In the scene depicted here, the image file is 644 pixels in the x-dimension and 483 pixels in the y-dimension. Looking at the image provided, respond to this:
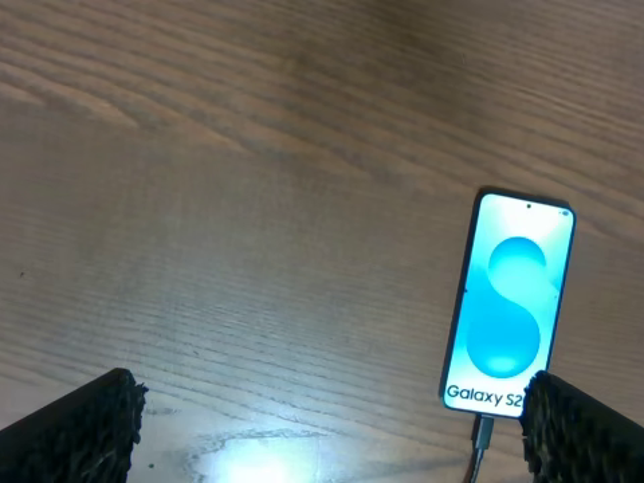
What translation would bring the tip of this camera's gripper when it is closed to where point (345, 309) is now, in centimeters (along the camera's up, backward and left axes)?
(-1.3, -20.8, -1.4)

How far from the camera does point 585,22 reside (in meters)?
0.31

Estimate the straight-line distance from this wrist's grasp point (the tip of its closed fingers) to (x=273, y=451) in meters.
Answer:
0.24

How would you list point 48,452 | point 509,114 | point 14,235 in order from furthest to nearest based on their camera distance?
point 509,114, point 14,235, point 48,452

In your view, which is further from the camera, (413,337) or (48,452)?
(413,337)

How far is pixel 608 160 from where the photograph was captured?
0.32m

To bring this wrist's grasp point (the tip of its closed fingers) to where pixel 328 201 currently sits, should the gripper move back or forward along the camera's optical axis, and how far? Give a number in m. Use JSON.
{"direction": "forward", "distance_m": 0.205}

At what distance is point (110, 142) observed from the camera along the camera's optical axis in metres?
0.29

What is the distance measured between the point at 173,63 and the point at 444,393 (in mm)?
291

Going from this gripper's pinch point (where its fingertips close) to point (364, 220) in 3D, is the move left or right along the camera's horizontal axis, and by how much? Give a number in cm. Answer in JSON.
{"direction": "right", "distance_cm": 2.7}

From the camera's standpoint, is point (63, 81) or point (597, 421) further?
point (63, 81)

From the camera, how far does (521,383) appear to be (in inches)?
12.08

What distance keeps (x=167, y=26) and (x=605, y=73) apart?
31.5cm

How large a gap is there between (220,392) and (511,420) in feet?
0.69

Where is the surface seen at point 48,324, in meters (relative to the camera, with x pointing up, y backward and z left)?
(-0.054, -0.288, 0.178)

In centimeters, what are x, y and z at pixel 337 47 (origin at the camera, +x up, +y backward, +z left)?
(13.3, -29.9, -1.1)

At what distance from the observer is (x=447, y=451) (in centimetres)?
31.1

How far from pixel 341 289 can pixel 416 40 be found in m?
0.18

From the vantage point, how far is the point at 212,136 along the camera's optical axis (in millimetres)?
294

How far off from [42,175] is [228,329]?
15.7 cm

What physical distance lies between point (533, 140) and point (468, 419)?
0.683 feet

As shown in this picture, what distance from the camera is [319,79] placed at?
29.8cm

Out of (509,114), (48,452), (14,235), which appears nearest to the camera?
(48,452)

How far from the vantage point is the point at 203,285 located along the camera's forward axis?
0.29m

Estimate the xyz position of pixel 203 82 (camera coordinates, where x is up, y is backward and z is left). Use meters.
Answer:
(0.106, -0.292, 0.079)

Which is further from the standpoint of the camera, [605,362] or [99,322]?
[605,362]

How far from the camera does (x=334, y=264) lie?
30.2cm
